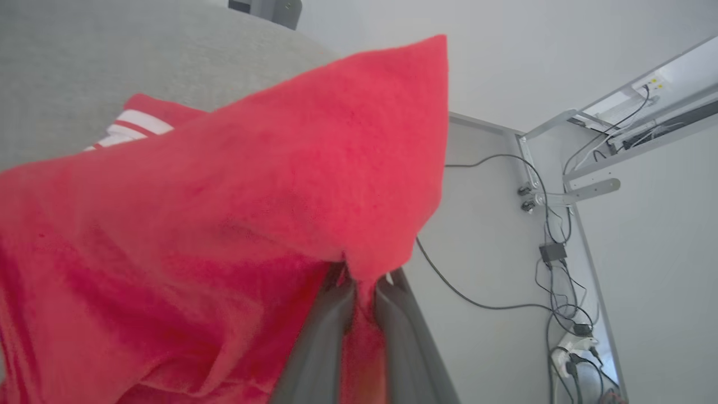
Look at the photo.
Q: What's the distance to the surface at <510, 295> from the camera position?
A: In this image, the depth of the surface at <510, 295> is roughly 736 mm.
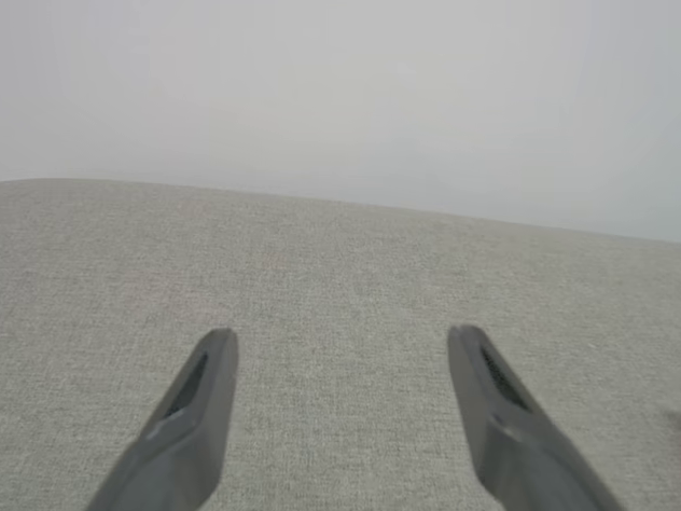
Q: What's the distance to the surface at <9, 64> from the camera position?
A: In this image, the depth of the surface at <9, 64> is roughly 476 mm.
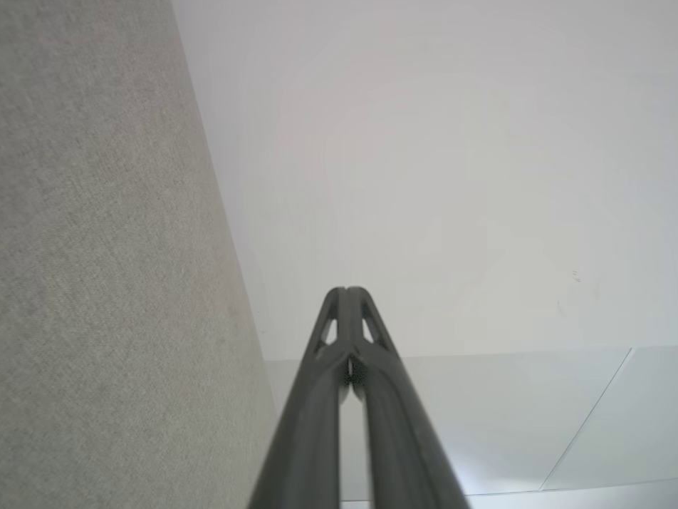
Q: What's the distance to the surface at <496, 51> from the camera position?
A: In this image, the depth of the surface at <496, 51> is roughly 410 mm.
